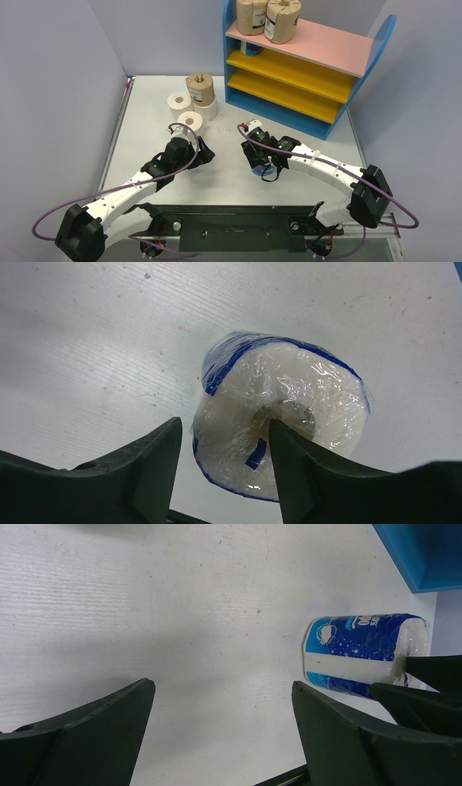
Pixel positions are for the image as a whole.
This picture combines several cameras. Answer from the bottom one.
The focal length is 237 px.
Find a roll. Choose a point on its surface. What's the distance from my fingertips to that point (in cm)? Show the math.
Where the fingertips would meet: at (221, 685), depth: about 14.9 cm
Roll: at (354, 652), depth: about 26.5 cm
Forward = object depth - fingertip depth = 26.5 - 14.9 = 11.6 cm
Right of the fingertips: about 14.6 cm
Down from the fingertips: about -2.3 cm
Straight-line distance = sqrt(forward^2 + right^2 + down^2) = sqrt(11.6^2 + 14.6^2 + (-2.3)^2) = 18.8 cm
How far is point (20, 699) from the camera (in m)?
0.169
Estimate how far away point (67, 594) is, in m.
0.178
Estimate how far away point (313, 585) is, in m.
0.328
